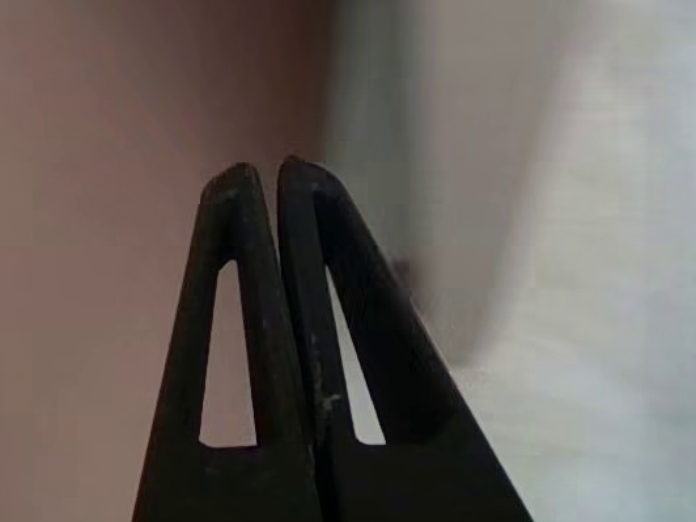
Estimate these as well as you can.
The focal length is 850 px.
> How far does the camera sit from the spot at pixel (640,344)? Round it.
76 centimetres
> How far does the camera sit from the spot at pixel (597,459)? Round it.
73 centimetres
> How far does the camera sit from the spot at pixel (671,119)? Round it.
82 centimetres
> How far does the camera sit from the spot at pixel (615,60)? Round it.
85 centimetres
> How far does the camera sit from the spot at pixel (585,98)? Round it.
84 centimetres
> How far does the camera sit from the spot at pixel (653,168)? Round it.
81 centimetres
